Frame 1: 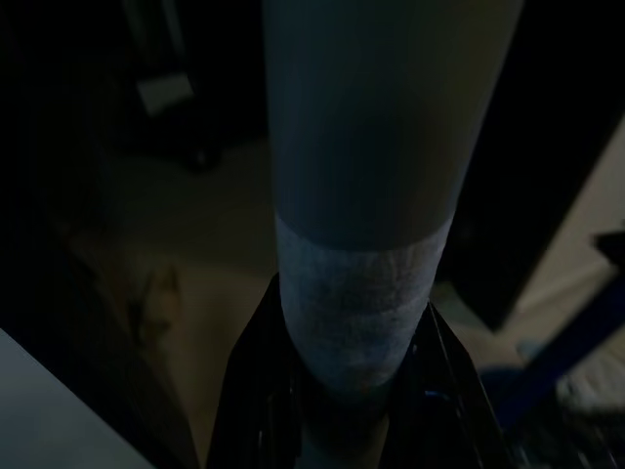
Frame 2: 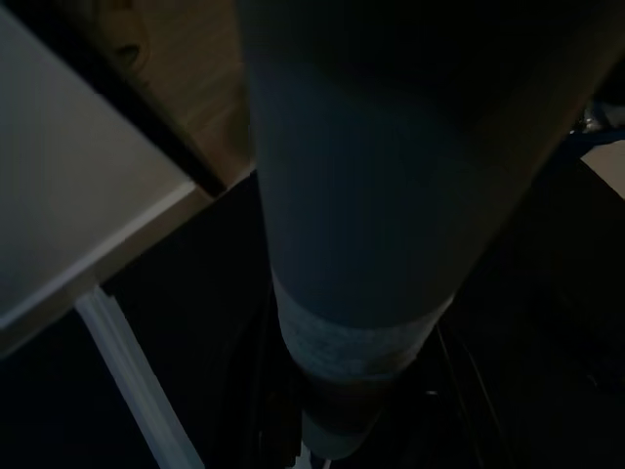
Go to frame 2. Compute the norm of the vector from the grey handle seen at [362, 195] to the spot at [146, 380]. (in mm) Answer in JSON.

{"estimate_mm": 723}

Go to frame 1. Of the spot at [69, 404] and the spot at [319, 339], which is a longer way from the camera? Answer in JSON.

{"estimate": "spot at [69, 404]"}

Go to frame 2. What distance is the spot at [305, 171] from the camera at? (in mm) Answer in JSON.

{"estimate_mm": 44}

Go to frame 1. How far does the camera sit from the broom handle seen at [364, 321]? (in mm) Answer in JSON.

{"estimate_mm": 57}

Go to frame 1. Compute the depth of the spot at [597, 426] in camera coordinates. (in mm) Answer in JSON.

{"estimate_mm": 570}

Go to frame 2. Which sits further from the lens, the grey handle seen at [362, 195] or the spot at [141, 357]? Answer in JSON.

{"estimate": "spot at [141, 357]"}

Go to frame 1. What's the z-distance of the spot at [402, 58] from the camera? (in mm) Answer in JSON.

{"estimate_mm": 43}

